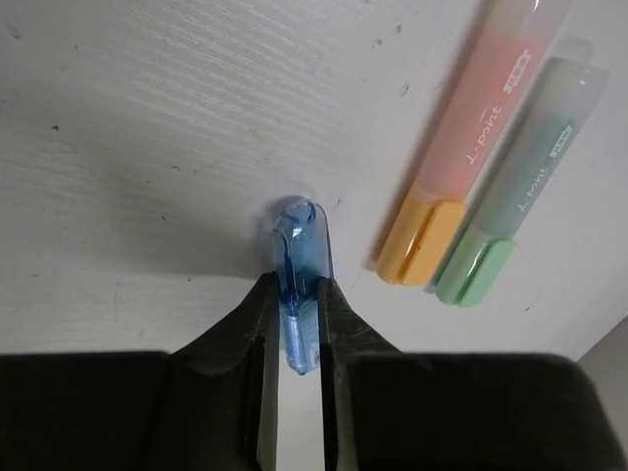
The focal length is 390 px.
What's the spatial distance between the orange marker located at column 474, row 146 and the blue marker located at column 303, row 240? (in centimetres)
approx. 6.6cm
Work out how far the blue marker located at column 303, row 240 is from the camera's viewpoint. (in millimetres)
approx. 132mm
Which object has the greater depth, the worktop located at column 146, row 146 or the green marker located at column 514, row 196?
the green marker
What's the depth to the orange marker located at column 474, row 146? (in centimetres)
approx. 13.2cm
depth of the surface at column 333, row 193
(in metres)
approx. 0.138m
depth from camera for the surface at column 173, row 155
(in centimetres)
approx. 10.9cm
